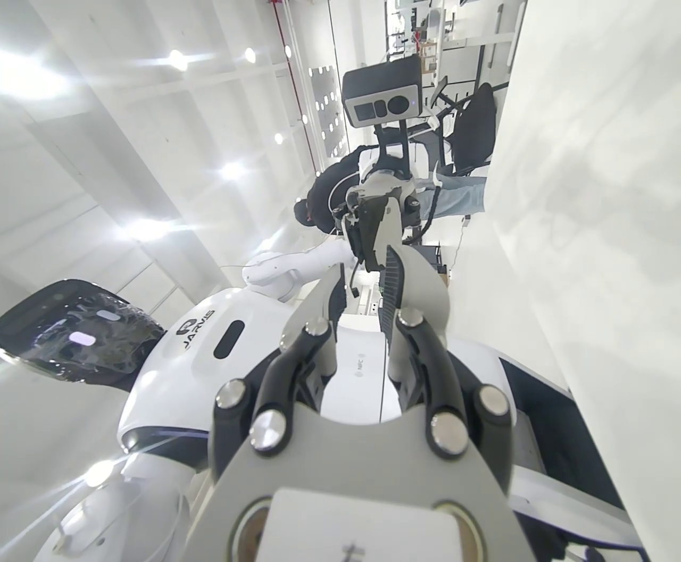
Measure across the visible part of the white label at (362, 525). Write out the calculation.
True span ~ 3.7 cm
Edge pixels: (266, 525), (457, 525)
Apparent span = 457 - 266 = 191 px
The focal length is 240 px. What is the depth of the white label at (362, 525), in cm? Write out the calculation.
Depth = focal length * true span / apparent span = 240 * 3.7 / 191 = 4.6 cm
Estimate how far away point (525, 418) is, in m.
0.601
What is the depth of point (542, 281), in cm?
31.9
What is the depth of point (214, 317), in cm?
41.7
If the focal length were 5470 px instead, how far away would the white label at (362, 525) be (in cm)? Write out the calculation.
Depth = focal length * true span / apparent span = 5470 * 3.7 / 191 = 106.0 cm
